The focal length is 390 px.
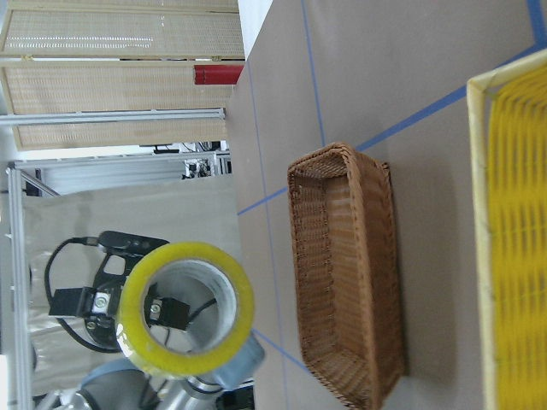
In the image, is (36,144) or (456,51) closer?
(456,51)

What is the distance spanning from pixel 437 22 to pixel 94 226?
1799 millimetres

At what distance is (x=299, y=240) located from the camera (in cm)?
67.3

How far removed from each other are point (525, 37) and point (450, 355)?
31.9 centimetres

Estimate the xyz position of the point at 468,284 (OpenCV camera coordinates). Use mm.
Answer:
(195, 81, 394)

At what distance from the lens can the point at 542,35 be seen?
0.296 m

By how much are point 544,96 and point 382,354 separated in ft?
1.075

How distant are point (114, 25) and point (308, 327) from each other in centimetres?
180.6

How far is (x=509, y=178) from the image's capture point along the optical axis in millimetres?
280

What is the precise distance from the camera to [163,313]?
1.298 feet

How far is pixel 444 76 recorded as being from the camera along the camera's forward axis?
39.8 centimetres

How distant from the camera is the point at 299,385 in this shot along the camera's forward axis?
91.8cm

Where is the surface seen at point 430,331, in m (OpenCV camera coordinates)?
(0.181, 0.148, 0.455)

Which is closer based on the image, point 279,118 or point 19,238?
point 279,118

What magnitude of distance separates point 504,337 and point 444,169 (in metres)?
0.186

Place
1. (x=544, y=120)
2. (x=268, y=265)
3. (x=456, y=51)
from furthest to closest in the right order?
(x=268, y=265)
(x=456, y=51)
(x=544, y=120)

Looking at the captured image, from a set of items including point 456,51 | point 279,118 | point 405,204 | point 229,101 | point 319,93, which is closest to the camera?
point 456,51

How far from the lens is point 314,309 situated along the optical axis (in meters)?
0.668

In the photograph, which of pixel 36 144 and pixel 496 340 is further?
pixel 36 144

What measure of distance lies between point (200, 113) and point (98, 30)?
83.1cm

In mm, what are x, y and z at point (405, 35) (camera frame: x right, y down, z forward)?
(150, -192, 448)

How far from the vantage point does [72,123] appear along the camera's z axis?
1.334 meters

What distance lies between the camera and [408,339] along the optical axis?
0.495 m
